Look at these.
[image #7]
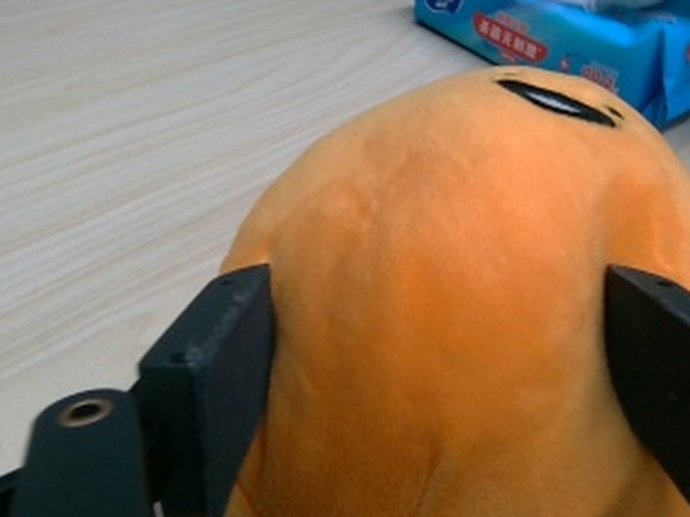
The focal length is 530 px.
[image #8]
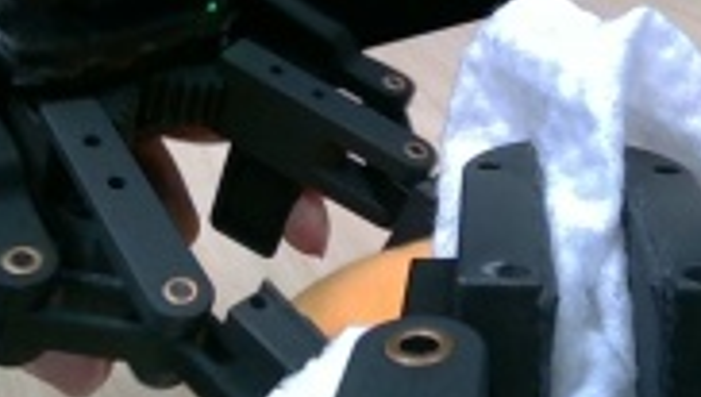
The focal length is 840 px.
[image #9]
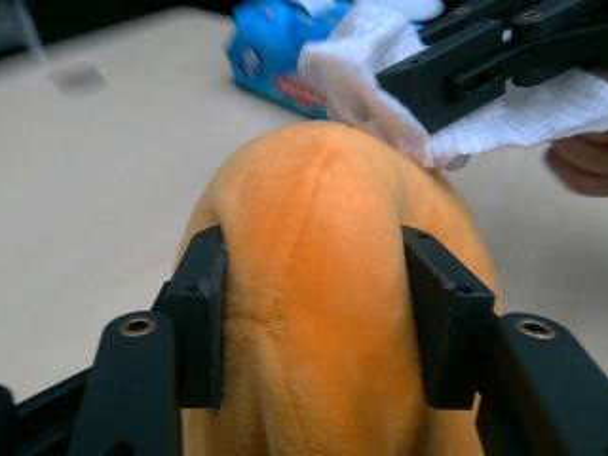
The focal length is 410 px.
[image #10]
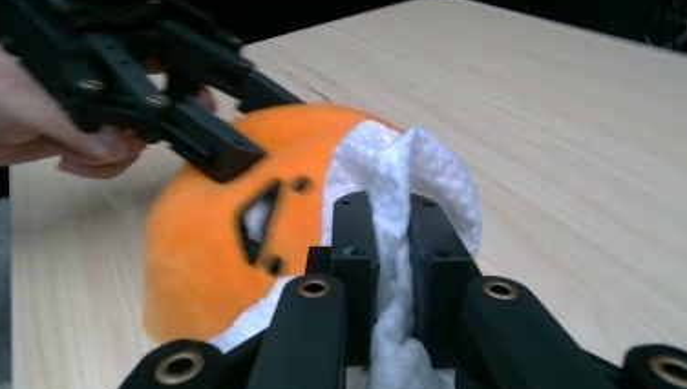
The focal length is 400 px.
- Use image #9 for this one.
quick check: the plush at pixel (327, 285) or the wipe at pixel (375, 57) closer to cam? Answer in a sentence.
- In the comparison between the plush at pixel (327, 285) and the wipe at pixel (375, 57), the closer to the camera is the plush.
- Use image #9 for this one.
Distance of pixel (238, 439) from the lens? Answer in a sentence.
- Measured from the camera, pixel (238, 439) is 7.7 cm away.
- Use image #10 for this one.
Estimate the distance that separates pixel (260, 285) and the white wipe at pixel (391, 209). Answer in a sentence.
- Measured point to point, pixel (260, 285) and the white wipe at pixel (391, 209) are 5.7 cm apart.
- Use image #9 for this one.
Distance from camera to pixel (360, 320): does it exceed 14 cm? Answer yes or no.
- No.
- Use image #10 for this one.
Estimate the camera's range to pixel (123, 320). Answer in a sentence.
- In camera coordinates, pixel (123, 320) has a depth of 20.5 cm.
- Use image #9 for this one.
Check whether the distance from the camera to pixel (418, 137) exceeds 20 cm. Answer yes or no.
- No.
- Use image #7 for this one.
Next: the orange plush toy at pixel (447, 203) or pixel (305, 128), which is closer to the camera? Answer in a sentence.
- The nearer to the camera, of the orange plush toy at pixel (447, 203) and pixel (305, 128), is the orange plush toy at pixel (447, 203).
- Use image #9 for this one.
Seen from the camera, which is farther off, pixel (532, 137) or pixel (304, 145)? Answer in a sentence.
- For pixel (532, 137) versus pixel (304, 145), the deeper object is pixel (532, 137).
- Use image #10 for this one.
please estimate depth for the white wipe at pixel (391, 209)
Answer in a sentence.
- Judging by eye, the white wipe at pixel (391, 209) is 9.5 cm from the camera.
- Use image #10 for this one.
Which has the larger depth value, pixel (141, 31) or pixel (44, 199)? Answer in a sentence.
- Depth comparison of pixel (141, 31) and pixel (44, 199): the farther is pixel (44, 199).
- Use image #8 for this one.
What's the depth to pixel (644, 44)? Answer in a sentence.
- Along the camera's viewing axis, pixel (644, 44) is 9.5 cm out.
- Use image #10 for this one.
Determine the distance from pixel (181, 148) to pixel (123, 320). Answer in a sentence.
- Pixel (181, 148) and pixel (123, 320) sit about 10.6 cm from each other.
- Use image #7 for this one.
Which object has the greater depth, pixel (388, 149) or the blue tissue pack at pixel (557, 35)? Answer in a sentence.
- Comparing pixel (388, 149) with the blue tissue pack at pixel (557, 35), the object at greater depth is the blue tissue pack at pixel (557, 35).
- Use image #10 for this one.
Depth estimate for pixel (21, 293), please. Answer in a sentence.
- Relative to the camera, pixel (21, 293) sits at a depth of 22.2 cm.
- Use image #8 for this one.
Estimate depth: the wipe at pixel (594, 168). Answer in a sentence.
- Relative to the camera, the wipe at pixel (594, 168) sits at a depth of 8.9 cm.
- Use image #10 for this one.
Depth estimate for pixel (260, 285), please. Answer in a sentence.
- The camera depth at pixel (260, 285) is 12.8 cm.
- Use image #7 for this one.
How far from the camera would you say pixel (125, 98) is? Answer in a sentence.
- The distance from the camera to pixel (125, 98) is 29.2 cm.
